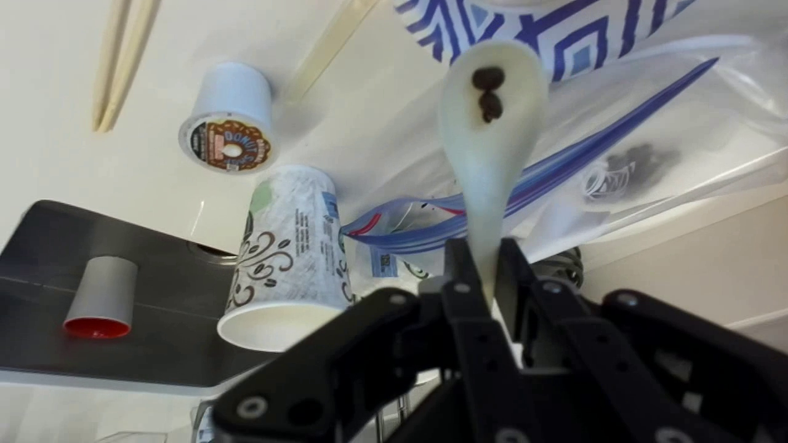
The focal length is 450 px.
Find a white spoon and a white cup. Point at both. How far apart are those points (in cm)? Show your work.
White spoon: at (488, 148), depth ~ 15.0 cm
White cup: at (291, 294), depth ~ 26.0 cm
Gap in the image plane ~ 11.3 cm
Depth gap = 26.0 - 15.0 = 11.0 cm
Total distance = sqrt(gap in the image plane**2 + depth gap**2) = sqrt(11.3**2 + 11.0**2) = 15.8 cm
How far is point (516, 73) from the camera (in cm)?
14.3
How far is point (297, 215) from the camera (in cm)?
29.7
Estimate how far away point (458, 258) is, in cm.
15.0
